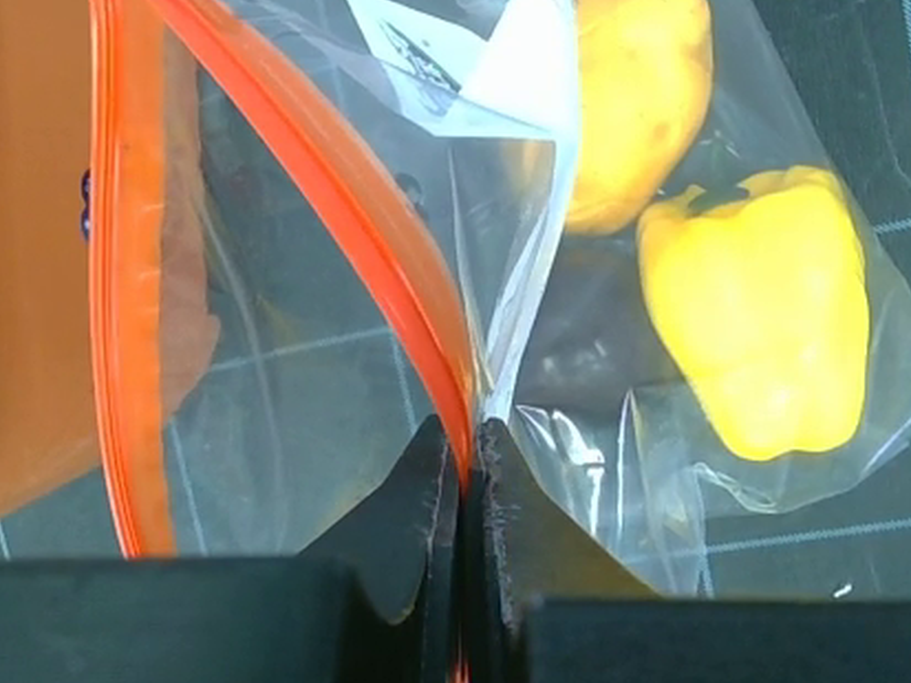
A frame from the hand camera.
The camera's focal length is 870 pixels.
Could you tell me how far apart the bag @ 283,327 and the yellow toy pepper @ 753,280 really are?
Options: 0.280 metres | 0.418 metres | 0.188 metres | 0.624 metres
0.188 metres
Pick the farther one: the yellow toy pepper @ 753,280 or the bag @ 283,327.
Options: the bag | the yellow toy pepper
the bag
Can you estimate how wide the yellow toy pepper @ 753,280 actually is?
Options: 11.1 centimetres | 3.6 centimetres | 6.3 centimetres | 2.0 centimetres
6.3 centimetres
